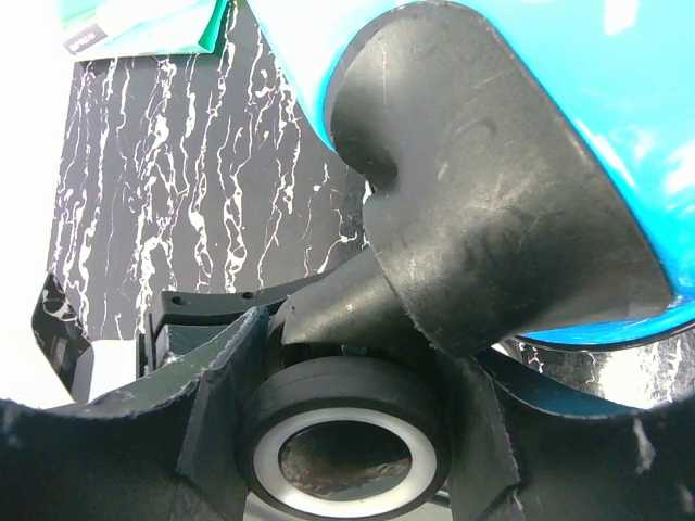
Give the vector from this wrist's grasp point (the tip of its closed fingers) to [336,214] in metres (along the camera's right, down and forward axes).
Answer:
(-0.012, -0.063, 0.221)

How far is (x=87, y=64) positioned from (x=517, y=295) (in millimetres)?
753

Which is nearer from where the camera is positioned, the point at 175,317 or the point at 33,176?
the point at 175,317

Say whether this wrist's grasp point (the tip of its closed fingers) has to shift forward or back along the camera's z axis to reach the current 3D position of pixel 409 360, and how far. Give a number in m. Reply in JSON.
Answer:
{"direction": "back", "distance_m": 0.035}

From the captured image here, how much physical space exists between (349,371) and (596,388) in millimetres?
223

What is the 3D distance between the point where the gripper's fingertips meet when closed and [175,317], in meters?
0.080

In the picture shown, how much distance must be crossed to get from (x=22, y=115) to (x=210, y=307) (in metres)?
0.659

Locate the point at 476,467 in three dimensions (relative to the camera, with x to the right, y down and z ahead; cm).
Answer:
(2.6, 4.2, 8.8)

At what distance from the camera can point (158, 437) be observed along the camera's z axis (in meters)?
0.061

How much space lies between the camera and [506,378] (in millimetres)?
86

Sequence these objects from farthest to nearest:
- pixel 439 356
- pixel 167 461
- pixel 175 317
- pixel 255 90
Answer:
pixel 255 90 > pixel 175 317 > pixel 439 356 > pixel 167 461

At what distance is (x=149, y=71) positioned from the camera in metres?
0.542

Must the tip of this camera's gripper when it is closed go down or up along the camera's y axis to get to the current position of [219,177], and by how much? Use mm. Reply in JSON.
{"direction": "up", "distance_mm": 113}

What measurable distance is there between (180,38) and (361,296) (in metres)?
0.510

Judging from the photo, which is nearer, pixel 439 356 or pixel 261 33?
pixel 439 356

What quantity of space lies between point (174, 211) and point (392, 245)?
446 millimetres

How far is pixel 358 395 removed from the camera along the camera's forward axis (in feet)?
0.319

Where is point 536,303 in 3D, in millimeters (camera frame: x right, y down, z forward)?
(37, 8, 85)

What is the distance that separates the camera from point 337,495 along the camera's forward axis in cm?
11.2

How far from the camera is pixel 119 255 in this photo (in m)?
0.524

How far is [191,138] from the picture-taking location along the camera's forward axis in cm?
48.1

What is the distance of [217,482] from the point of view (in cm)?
8.8

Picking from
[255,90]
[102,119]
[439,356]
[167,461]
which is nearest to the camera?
[167,461]

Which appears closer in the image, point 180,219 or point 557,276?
point 557,276

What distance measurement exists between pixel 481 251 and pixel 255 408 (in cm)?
6.5

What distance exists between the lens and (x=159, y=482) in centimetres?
6.4

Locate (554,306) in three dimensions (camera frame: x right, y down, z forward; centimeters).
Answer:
(4.0, 0.8, 8.4)
